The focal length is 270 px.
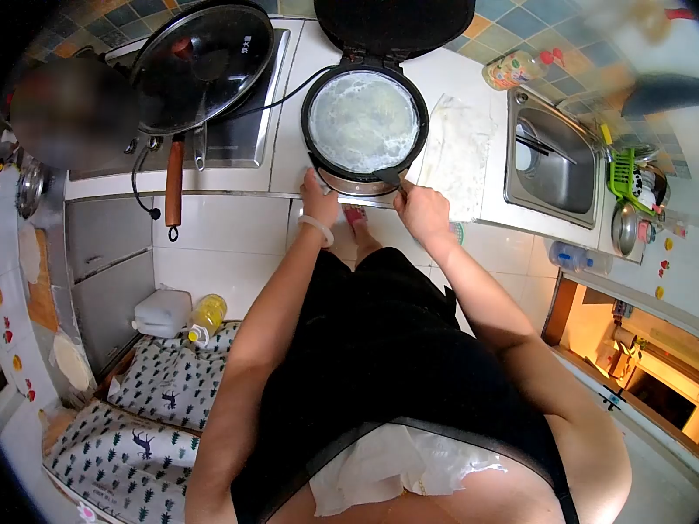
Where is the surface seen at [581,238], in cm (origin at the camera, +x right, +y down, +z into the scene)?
(90.1, -10.1, 75.6)

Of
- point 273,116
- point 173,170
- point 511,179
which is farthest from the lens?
point 511,179

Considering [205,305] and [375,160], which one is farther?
[205,305]

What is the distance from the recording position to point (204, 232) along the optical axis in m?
1.419

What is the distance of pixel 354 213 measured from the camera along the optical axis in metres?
1.265

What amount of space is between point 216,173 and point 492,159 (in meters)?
0.698

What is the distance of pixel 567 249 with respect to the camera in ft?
4.436

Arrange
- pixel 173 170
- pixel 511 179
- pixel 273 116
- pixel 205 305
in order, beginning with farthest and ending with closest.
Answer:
pixel 205 305, pixel 511 179, pixel 273 116, pixel 173 170

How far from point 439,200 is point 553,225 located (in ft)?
2.093

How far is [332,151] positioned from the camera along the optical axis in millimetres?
549

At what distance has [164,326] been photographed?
0.990 m

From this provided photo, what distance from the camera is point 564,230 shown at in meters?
0.732

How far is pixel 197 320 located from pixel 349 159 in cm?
100.2

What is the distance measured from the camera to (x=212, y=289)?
4.129ft

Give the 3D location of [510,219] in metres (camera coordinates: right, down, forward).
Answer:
(0.468, -0.127, 0.677)

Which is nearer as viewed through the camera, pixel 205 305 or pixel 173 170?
pixel 173 170

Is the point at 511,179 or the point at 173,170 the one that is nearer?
the point at 173,170

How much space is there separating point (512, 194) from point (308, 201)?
577mm

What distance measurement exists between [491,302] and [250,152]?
0.551 metres

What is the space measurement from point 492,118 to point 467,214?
0.965 ft

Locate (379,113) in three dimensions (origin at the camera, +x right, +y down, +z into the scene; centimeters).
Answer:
(6.1, -33.2, 53.3)

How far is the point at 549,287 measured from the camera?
1.614 metres

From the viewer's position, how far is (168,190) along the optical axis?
0.374 metres
